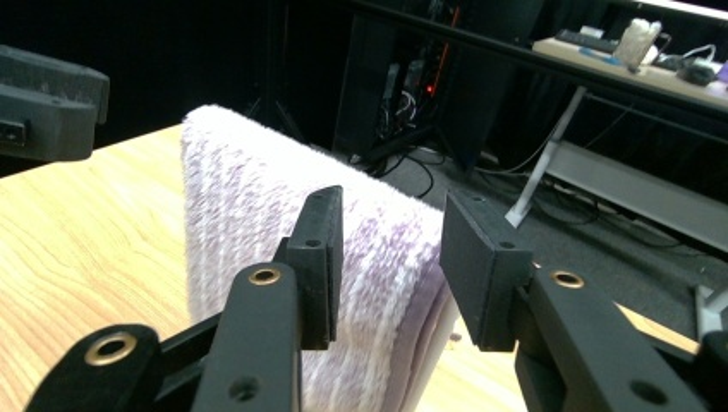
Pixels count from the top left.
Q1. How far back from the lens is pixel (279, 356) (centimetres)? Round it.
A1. It's 5 centimetres away.

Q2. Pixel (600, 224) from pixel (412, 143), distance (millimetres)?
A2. Around 989 millimetres.

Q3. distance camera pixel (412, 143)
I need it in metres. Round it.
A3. 2.03 metres or so.

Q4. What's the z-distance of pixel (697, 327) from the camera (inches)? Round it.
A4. Approximately 51 inches.

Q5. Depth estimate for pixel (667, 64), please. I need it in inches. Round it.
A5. Estimated at 41 inches.

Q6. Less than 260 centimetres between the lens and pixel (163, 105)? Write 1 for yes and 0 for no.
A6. 1

